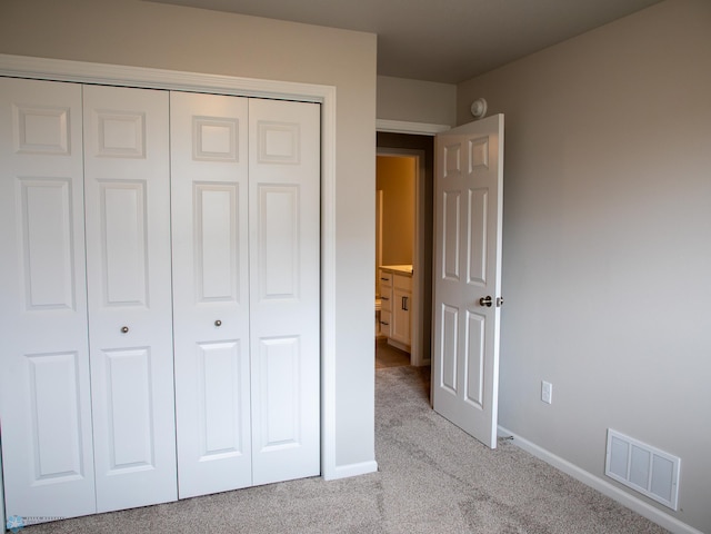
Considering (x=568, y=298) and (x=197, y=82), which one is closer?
(x=197, y=82)

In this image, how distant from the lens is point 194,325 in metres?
2.44

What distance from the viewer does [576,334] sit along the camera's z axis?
271 cm

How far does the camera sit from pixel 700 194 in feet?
6.87

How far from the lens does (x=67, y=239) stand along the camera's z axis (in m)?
2.23

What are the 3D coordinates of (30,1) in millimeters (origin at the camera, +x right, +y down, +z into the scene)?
(-1404, -1145, 2092)

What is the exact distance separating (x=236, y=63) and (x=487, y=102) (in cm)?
179

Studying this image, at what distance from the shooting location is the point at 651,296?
230cm

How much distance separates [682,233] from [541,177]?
0.92 m

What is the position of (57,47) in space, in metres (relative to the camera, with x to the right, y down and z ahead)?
(-1.32, -0.97, 2.14)

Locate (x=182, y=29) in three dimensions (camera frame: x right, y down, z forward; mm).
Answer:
(-821, -1127, 2301)

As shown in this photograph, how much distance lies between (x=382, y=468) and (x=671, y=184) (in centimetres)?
208

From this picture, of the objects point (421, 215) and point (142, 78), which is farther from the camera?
point (421, 215)

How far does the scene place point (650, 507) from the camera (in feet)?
7.55

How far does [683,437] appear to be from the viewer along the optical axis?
2172mm

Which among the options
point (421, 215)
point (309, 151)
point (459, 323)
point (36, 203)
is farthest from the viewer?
point (421, 215)

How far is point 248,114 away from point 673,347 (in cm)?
231

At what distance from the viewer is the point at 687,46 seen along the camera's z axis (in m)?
2.12

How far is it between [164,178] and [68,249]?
1.78ft

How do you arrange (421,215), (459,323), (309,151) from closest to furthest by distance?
1. (309,151)
2. (459,323)
3. (421,215)

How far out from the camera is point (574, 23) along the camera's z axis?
2.48 metres

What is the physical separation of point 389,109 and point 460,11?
3.77 ft

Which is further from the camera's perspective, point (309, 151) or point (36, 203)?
point (309, 151)
